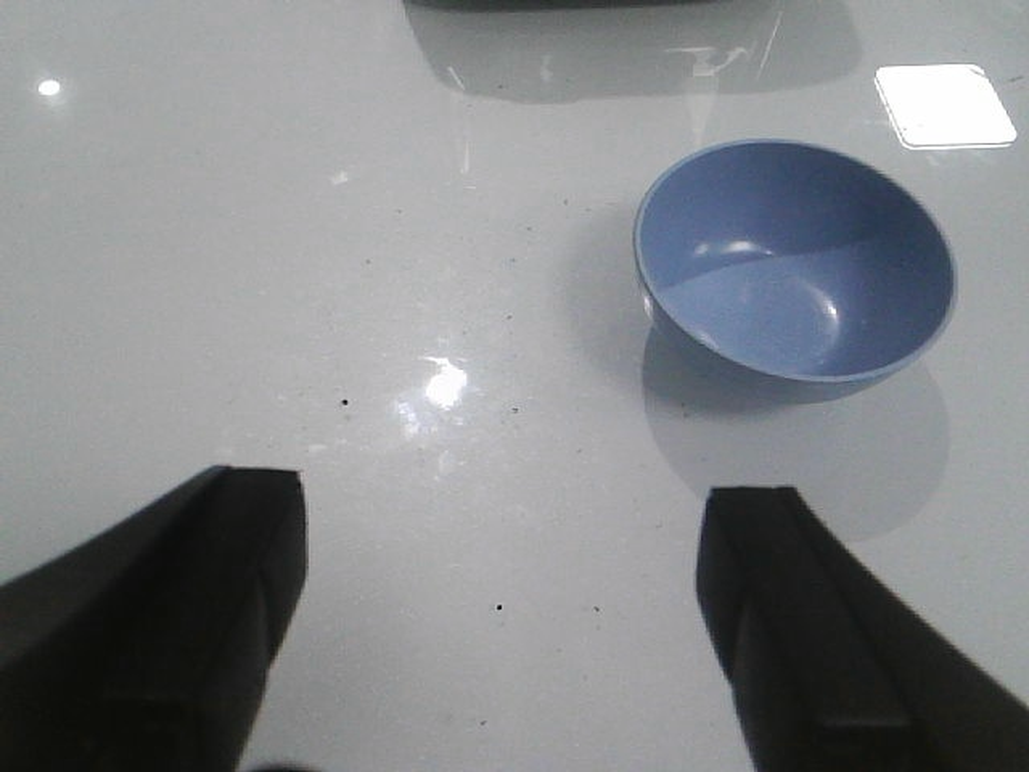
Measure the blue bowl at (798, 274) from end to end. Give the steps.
True span ~ 13.0 cm
Opposite edges: (635, 224), (948, 316)
Span in pixels = sqrt((948 - 635)**2 + (316 - 224)**2) = 326 px
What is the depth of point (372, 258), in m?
0.41
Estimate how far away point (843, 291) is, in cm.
38.1
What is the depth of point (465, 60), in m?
0.49
